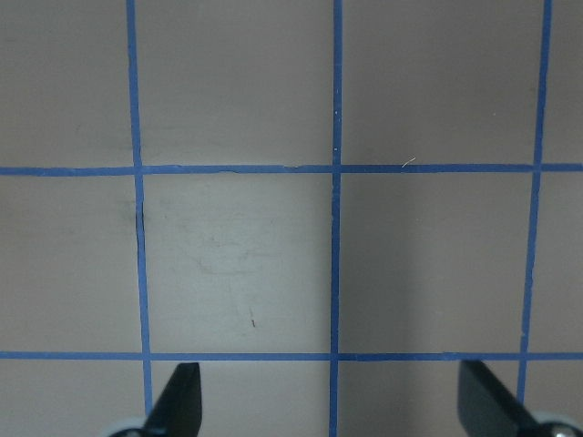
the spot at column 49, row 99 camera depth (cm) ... 50
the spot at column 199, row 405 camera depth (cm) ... 14
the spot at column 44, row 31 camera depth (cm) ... 49
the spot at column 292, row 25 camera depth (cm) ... 49
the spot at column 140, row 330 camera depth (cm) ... 54
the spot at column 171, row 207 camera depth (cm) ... 52
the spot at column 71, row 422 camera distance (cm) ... 55
